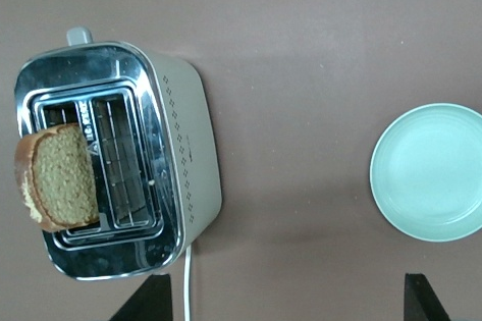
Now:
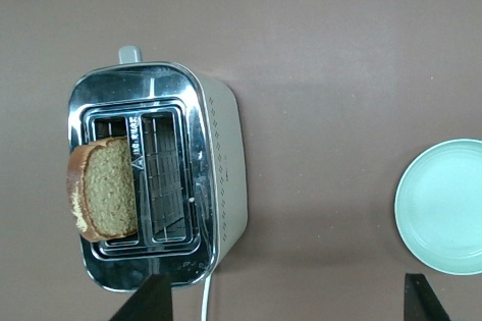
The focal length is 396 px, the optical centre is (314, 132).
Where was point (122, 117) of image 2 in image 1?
[72, 103]
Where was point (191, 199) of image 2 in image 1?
[150, 182]
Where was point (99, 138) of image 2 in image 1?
[51, 125]
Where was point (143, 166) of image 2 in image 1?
[98, 152]
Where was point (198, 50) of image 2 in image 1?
[158, 29]
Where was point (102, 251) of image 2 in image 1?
[65, 240]
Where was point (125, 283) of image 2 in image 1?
[92, 271]
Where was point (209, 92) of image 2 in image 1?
[163, 71]
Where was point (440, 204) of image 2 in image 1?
[417, 171]
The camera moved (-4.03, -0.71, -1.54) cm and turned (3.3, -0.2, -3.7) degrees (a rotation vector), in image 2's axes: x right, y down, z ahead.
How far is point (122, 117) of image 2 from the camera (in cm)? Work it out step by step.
In image 1: (72, 103)
Lens distortion: small
Without the rotation = (72, 103) rotated by (-3.3, 0.2, 3.7) degrees = (76, 110)
Parallax in x = 76 - 122 = -46 px
Pixels from centre = 76 - 314 = -238 px
Depth = (focal length × move right - pixels from centre × move ahead) / parallax = (396 × (-4.03) - (-238) × (-1.54)) / (-46) = (-1595.88 - 366.52) / (-46) = -1962.4 / (-46) = 42.7 cm
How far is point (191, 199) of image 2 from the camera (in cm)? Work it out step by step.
In image 1: (150, 182)
Lens distortion: small
Without the rotation = (150, 182) rotated by (-3.3, 0.2, 3.7) degrees = (147, 194)
Parallax in x = 147 - 191 = -44 px
Pixels from centre = 147 - 314 = -167 px
Depth = (focal length × move right - pixels from centre × move ahead) / parallax = (396 × (-4.03) - (-167) × (-1.54)) / (-44) = (-1595.88 - 257.18) / (-44) = -1853.06 / (-44) = 42.1 cm
